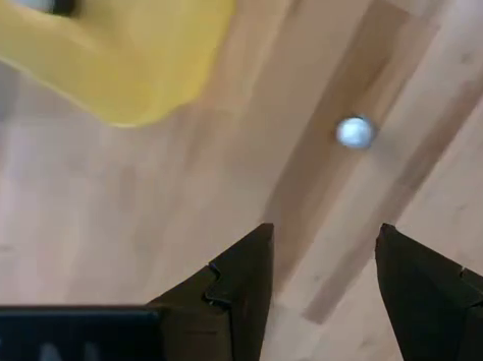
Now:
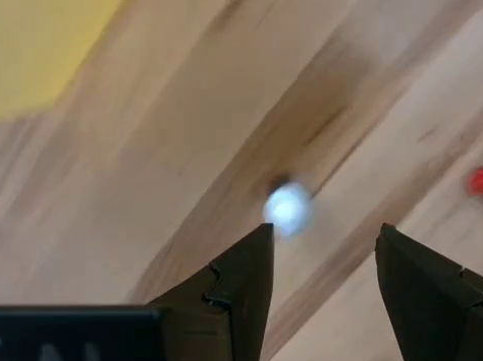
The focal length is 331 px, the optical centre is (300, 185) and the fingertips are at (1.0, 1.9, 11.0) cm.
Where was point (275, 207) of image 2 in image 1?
[346, 134]
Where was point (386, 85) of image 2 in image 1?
[421, 29]
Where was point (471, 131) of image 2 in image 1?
out of view
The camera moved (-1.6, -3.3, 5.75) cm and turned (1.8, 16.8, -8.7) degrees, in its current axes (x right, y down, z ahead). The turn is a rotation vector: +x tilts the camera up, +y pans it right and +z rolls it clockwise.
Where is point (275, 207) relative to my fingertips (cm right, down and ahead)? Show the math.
In image 1: (346, 134)
Lens distortion: small
Without the rotation = (346, 134) rotated by (-1.8, -16.8, 8.7) degrees = (255, 145)
Shift in y = 145 - 207 = -62 px
Pixels from centre = 145 - 185 = -40 px
Depth = (focal length × move down - pixels from centre × move ahead) / shift = (331 × (-3.3) - (-40) × 5.75) / (-62) = (-1092.3 - (-230)) / (-62) = -862.3 / (-62) = 13.9 cm
Right of the camera = (x - centre x) × depth / focal length = (275 - 300) × 13.9 / 331 = -1.0 cm
Down from the camera = (y - centre y) × depth / focal length = (207 - 185) × 13.9 / 331 = 0.9 cm
Offset = (right, down, depth) - fingertips = (-1.0, 0.9, 13.9) - (1.0, 1.9, 11.0) = (-2.0, -1.0, 2.9) cm
If I closed now, would that point be between the fingertips? no
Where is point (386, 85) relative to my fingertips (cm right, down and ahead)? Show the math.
In image 1: (421, 29)
Lens distortion: small
Without the rotation = (421, 29) rotated by (-1.8, -16.8, 8.7) degrees = (338, 63)
Shift in x = 338 - 386 = -48 px
Pixels from centre = 338 - 300 = 38 px
Depth = (focal length × move right - pixels from centre × move ahead) / shift = (331 × (-1.6) - 38 × 5.75) / (-48) = (-529.6 - 218.5) / (-48) = -748.1 / (-48) = 15.6 cm
Right of the camera = (x - centre x) × depth / focal length = (386 - 300) × 15.6 / 331 = 4.1 cm
Down from the camera = (y - centre y) × depth / focal length = (85 - 185) × 15.6 / 331 = -4.7 cm
Offset = (right, down, depth) - fingertips = (4.1, -4.7, 15.6) - (1.0, 1.9, 11.0) = (3.1, -6.6, 4.6) cm
If I closed now, would that point be between the fingertips? no
